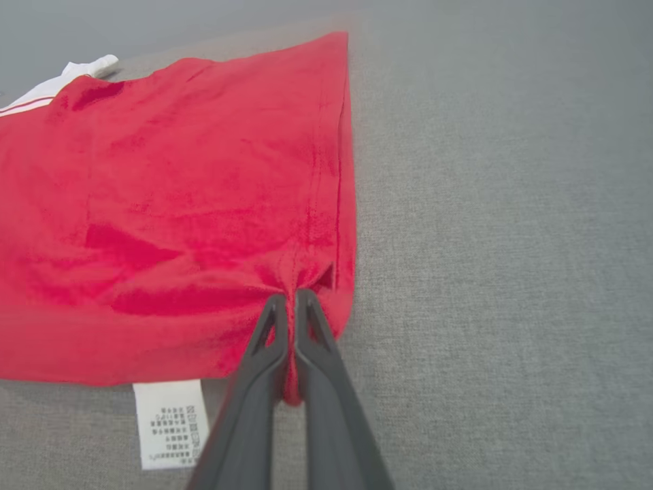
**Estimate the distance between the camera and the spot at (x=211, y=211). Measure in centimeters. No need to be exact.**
20 cm

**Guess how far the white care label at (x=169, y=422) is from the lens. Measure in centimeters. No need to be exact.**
14 cm

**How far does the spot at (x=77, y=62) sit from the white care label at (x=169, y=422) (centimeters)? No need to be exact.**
81 cm

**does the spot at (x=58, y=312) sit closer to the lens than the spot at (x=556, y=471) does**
No

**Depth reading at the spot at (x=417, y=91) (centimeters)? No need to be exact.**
25 cm

